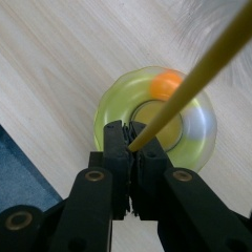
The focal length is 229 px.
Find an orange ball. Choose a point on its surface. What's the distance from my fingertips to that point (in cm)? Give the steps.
Where the fingertips would meet: at (123, 139), depth ≈ 11.2 cm
Orange ball: at (167, 83), depth ≈ 16.2 cm
Ahead = object depth - fingertip depth = 16.2 - 11.2 = 5.0 cm
Right of the fingertips ≈ 3.5 cm
Down from the fingertips ≈ -3.7 cm
Distance = √(ahead² + right² + down²) = √(5.0² + 3.5² + (-3.7)²) = 7.1 cm
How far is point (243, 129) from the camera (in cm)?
20.8
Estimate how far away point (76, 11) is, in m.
0.218
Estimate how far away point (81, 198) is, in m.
0.063
